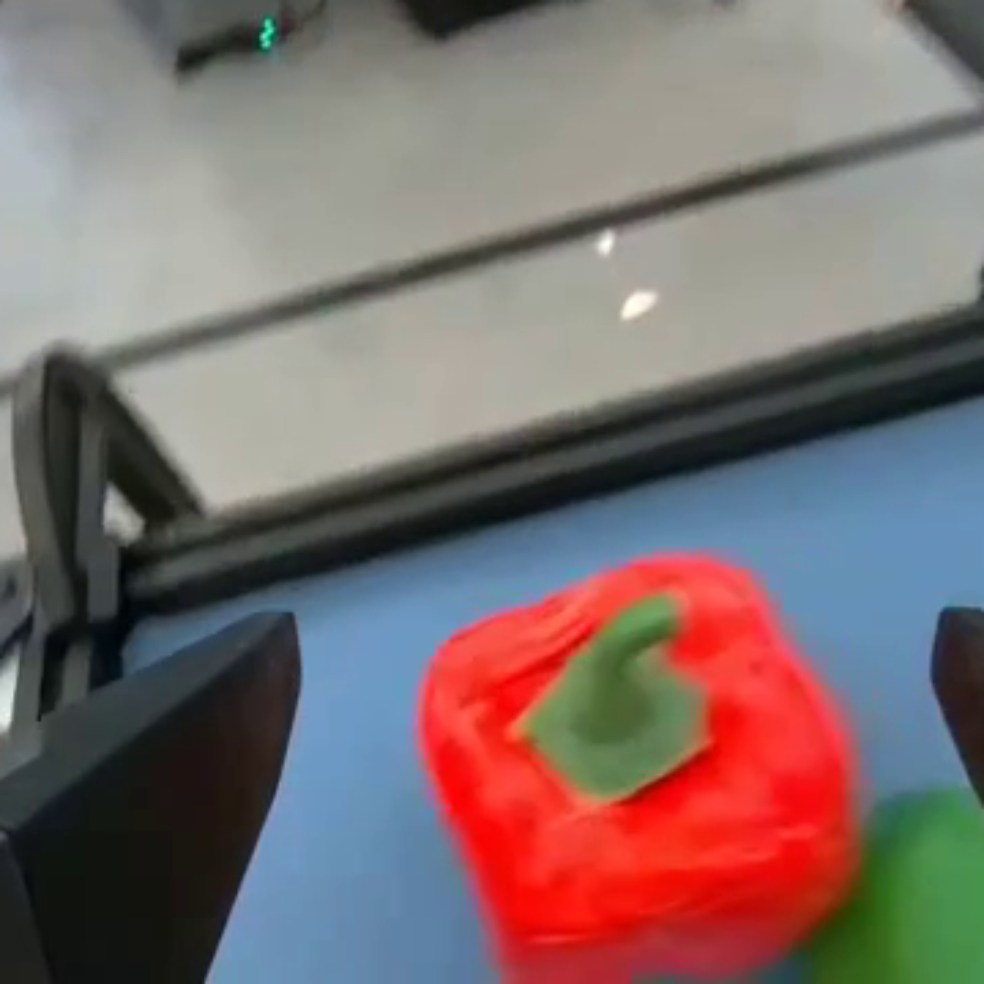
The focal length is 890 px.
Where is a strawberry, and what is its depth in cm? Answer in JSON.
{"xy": [638, 761], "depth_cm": 13.0}
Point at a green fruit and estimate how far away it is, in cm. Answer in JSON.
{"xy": [958, 889], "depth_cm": 14.5}
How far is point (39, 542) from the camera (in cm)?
20.9
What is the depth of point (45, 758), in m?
0.068
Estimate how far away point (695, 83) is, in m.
1.744
